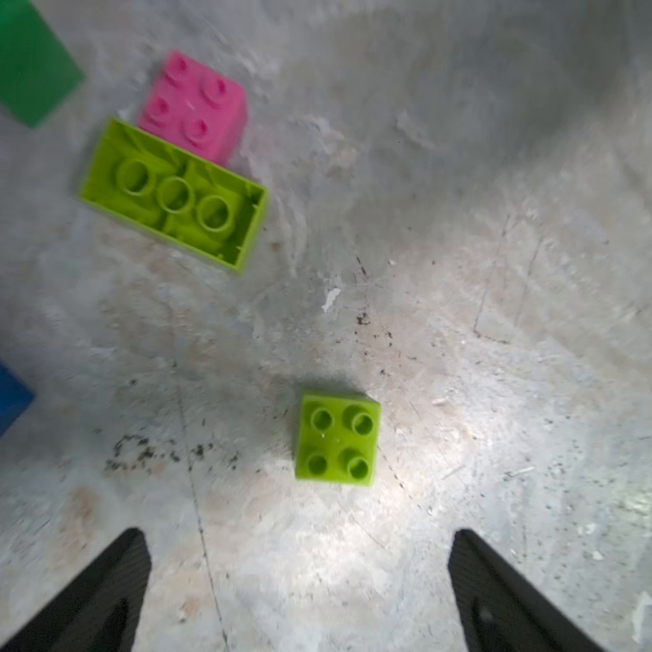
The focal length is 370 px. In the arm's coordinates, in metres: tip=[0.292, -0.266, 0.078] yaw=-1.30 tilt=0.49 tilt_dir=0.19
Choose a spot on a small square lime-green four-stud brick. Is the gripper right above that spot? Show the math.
Small square lime-green four-stud brick: pixel (340, 419)
Where the gripper would land: (294, 472)
Offset right in the picture ~ 0.018 m
Offset up in the picture ~ 0.019 m
Picture right, in the arm's axes = (cos(yaw), sin(yaw)) = (cos(-1.30), sin(-1.30)) = (0.267, -0.964)
Picture up, in the arm's axes = (-sin(yaw), cos(yaw)) = (0.964, 0.267)
Move = offset right * picture right + offset up * picture up = 0.018 * (0.267, -0.964) + 0.019 * (0.964, 0.267) = (0.023, -0.012) m
Target = tip + move = (0.292, -0.266) + (0.023, -0.012) = (0.315, -0.278) m
Distance to move = sqrt(0.023**2 + (-0.012)**2) = 0.026 m
Lined up (within 0.02 m)? 0.026 >= 0.02, so no
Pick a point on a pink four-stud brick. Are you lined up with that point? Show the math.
Pink four-stud brick: pixel (195, 114)
Where the gripper would land: (294, 472)
Offset right in the picture ~ -0.040 m
Offset up in the picture ~ 0.133 m
Picture right, in the arm's axes = (cos(yaw), sin(yaw)) = (cos(-1.30), sin(-1.30)) = (0.267, -0.964)
Picture up, in the arm's axes = (-sin(yaw), cos(yaw)) = (0.964, 0.267)
Move = offset right * picture right + offset up * picture up = -0.040 * (0.267, -0.964) + 0.133 * (0.964, 0.267) = (0.118, 0.074) m
Target = tip + move = (0.292, -0.266) + (0.118, 0.074) = (0.410, -0.192) m
Distance to move = sqrt(0.118**2 + 0.074**2) = 0.139 m
Lined up (within 0.02 m)? 0.139 >= 0.02, so no
